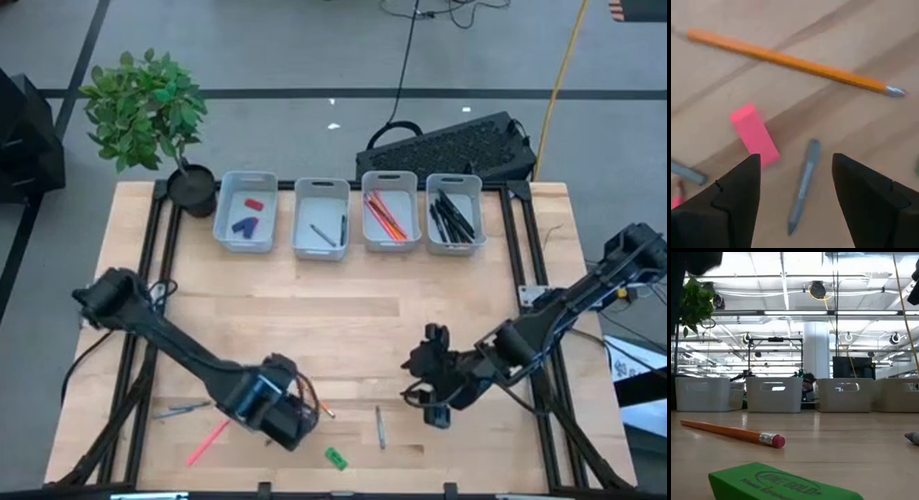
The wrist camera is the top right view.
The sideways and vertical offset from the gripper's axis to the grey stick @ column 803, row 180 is 0.5 inches right and 2.1 inches down.
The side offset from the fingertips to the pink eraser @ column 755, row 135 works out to 1.1 inches left.
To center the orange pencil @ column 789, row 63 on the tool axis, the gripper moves 0.0 inches left and 1.7 inches up.
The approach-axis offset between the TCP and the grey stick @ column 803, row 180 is 2.7 inches.
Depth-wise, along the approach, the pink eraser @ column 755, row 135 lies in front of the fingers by 2.9 inches.
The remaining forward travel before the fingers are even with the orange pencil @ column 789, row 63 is 3.3 inches.
